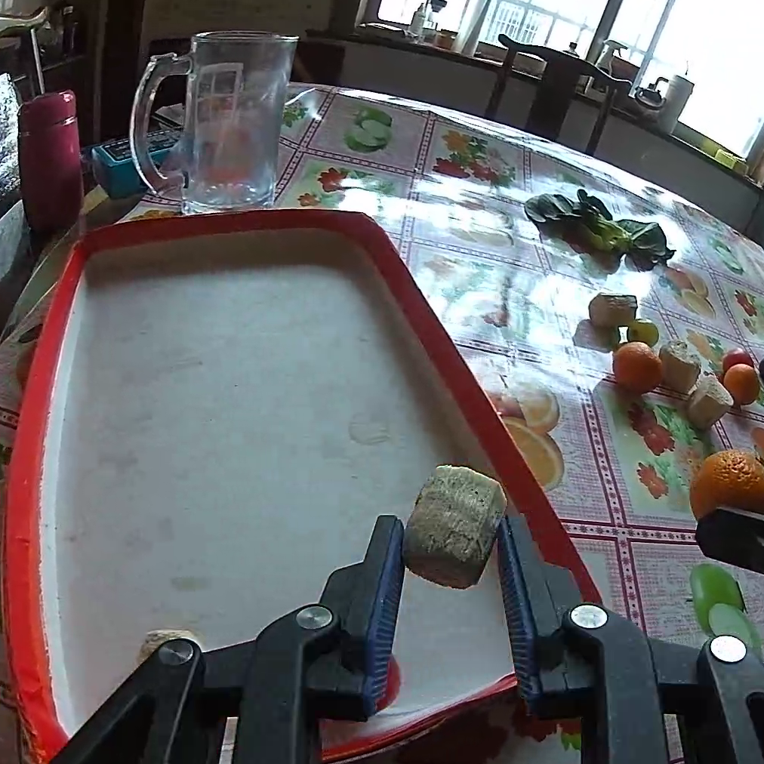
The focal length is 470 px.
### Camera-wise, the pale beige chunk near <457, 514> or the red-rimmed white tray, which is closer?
pale beige chunk

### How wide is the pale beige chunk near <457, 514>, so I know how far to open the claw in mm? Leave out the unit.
22

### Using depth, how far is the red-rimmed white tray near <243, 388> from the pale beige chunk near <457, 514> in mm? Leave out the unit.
148

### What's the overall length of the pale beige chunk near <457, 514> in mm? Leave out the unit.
31

